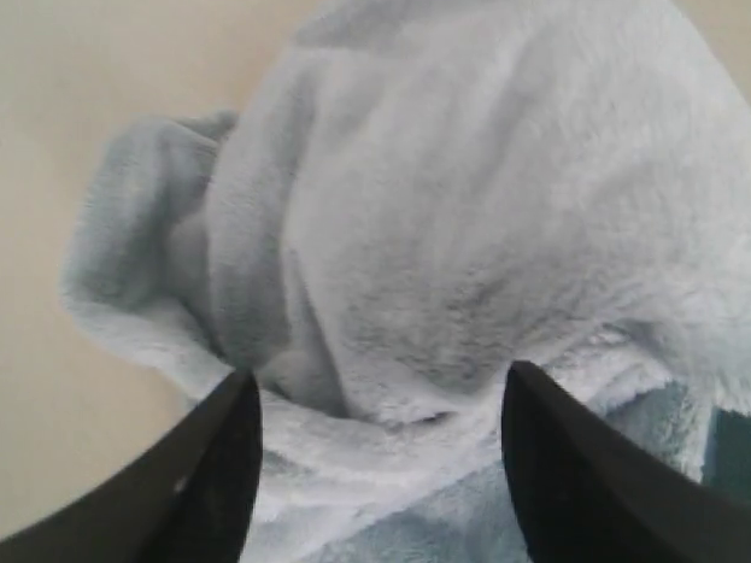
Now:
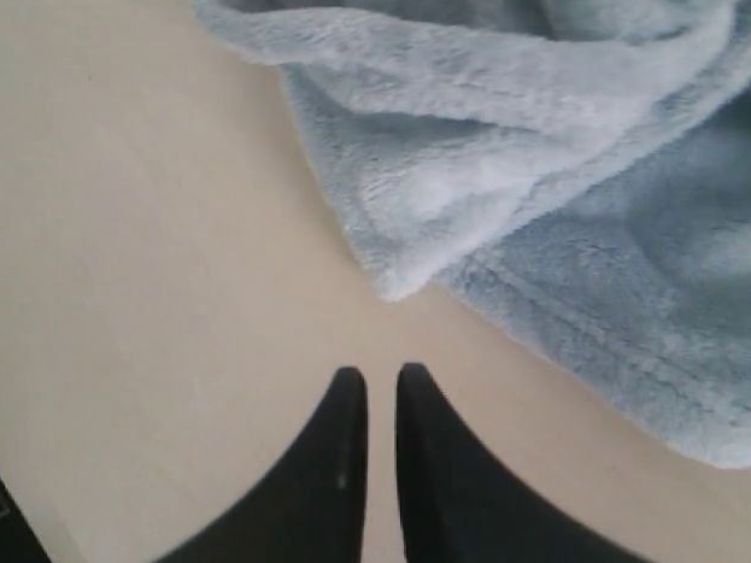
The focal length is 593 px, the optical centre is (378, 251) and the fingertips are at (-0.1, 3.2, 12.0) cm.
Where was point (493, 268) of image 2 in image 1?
[345, 562]
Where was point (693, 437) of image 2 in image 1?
out of view
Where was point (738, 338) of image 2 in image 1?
out of view
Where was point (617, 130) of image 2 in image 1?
[408, 486]
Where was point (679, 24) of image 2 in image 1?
[437, 411]
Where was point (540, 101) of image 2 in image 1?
[319, 466]
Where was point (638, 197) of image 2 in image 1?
[480, 505]
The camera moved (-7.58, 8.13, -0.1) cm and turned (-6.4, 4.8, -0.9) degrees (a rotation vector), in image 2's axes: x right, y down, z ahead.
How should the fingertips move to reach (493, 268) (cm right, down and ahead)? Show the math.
Match in image 1: (345, 562)
Lens distortion: small
With the camera's turn undone = (345, 562) rotated by (6.4, -4.8, 0.9) degrees = (293, 483)
Shift in y = 483 − 268 = 215 px
Pixels from centre = 483 − 251 = 232 px
Depth = (focal length × move down − pixels from centre × move ahead) / shift = (593 × 8.13 − 232 × (-0.1)) / 215 = (4821.09 − (-23.2)) / 215 = 4844.29 / 215 = 22.5 cm
Right of the camera = (x − centre x) × depth / focal length = (493 − 378) × 22.5 / 593 = 4.4 cm
Down from the camera = (y − centre y) × depth / focal length = (268 − 251) × 22.5 / 593 = 0.6 cm
Offset = (right, down, depth) − fingertips = (4.4, 0.6, 22.5) − (-0.1, 3.2, 12.0) = (4.5, -2.6, 10.5) cm
Would closing now pinch that exact spot? no
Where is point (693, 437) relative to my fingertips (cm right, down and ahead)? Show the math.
Match in image 1: out of view, so can't triangulate
Estimated depth ≈ 17.9 cm
Right of the camera ≈ 9.4 cm
Down from the camera ≈ 5.5 cm
Offset = (right, down, depth) − fingertips = (9.4, 5.5, 17.9) − (-0.1, 3.2, 12.0) = (9.5, 2.3, 5.9) cm
Would closing now pinch that exact spot? no
